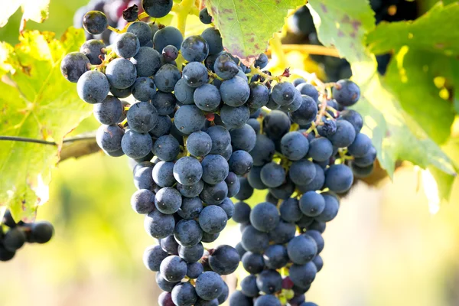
Question: From where the camera stands, is the single grape @ (x=92, y=87) or the grape cluster @ (x=297, y=192) closer?
Answer: the single grape

Question: Estimate, in the real 3D scene, the distance from the grape cluster @ (x=297, y=192) to the single grape @ (x=92, y=87). No need to be exact.
Answer: 12 cm

Question: With the gripper opened to 3 cm, will the single grape @ (x=92, y=87) fit between the fingers? Write 1 for yes and 0 for no.
Answer: 1

